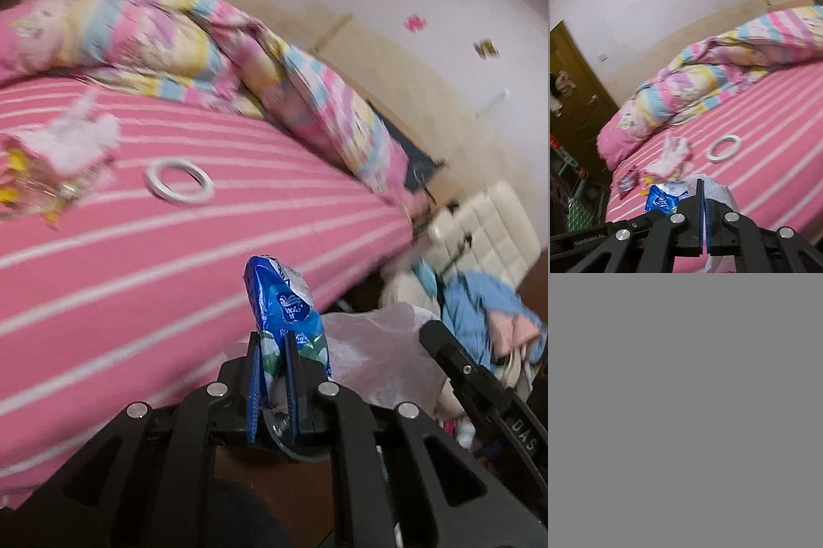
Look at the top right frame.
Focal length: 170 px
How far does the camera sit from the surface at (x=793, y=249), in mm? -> 48 mm from the camera.
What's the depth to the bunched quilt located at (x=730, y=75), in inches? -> Depth: 29.5 in.
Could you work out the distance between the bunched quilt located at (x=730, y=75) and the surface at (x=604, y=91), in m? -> Best guess: 1.442 m.
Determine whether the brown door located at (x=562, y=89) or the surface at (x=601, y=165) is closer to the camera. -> Looks like the brown door located at (x=562, y=89).
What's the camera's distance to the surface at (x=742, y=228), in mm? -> 67 mm, roughly.
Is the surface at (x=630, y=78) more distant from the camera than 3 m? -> Nope.
